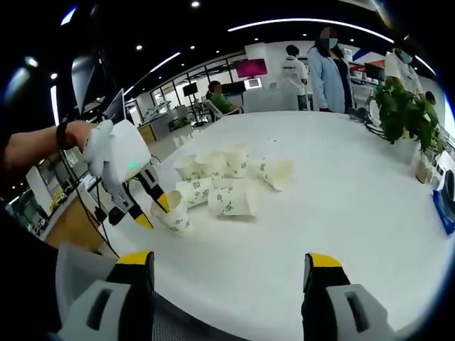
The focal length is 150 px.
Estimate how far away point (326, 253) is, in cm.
18.9
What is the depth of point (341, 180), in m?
0.310
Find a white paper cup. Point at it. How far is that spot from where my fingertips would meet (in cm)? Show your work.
Where the fingertips would meet: pixel (241, 241), depth ≈ 12.8 cm
White paper cup: pixel (236, 155), depth ≈ 37.2 cm
Ahead = object depth − fingertip depth = 37.2 − 12.8 = 24.4 cm
Right of the fingertips ≈ 0.7 cm
Down from the fingertips ≈ -11.7 cm
Straight-line distance = √(ahead² + right² + down²) = √(24.4² + 0.7² + (-11.7)²) = 27.1 cm
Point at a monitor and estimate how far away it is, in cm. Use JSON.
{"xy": [250, 67], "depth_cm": 226.8}
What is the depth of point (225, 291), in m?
0.186
